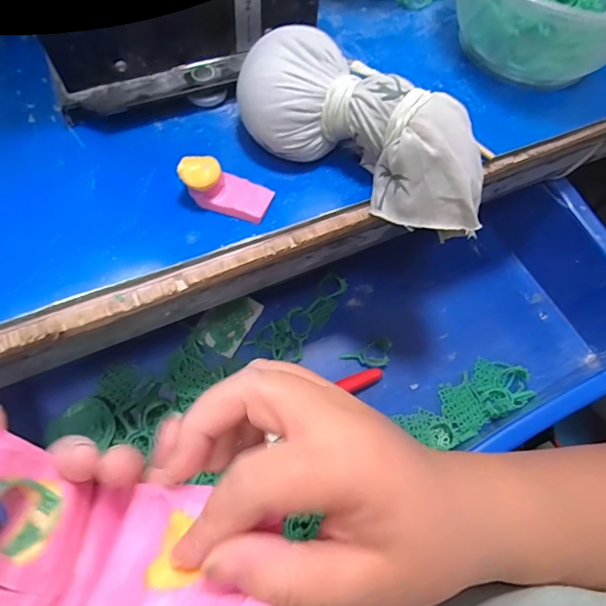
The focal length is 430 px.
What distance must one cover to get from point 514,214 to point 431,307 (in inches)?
4.14

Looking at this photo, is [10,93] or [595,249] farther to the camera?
[595,249]

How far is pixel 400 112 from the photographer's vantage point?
0.680 ft

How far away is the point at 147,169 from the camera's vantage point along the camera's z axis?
23.7 centimetres

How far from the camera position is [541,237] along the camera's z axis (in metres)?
0.35

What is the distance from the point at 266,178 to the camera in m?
0.24

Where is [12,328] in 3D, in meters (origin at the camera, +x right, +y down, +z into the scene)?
(-0.134, 0.012, 0.200)

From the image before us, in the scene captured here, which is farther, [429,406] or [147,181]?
[429,406]

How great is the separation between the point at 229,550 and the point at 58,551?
0.06 m

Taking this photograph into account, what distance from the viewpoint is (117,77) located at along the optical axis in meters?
0.24

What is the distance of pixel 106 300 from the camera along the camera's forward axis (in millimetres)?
209

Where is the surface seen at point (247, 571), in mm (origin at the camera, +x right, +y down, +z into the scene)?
(-17, 84, 136)

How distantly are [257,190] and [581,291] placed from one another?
0.886ft

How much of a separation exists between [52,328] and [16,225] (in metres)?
0.06

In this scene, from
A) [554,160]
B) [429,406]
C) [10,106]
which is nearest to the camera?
[10,106]

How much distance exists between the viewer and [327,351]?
0.34 m

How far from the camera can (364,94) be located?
0.21 metres

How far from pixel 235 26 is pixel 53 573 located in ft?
0.87

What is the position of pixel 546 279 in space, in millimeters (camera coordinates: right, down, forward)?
(204, -20, 365)

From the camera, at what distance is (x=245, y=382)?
0.524ft

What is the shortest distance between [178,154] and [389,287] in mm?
200

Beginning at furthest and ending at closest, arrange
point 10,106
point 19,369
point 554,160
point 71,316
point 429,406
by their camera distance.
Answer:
point 429,406
point 554,160
point 10,106
point 19,369
point 71,316

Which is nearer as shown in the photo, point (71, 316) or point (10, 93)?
point (71, 316)
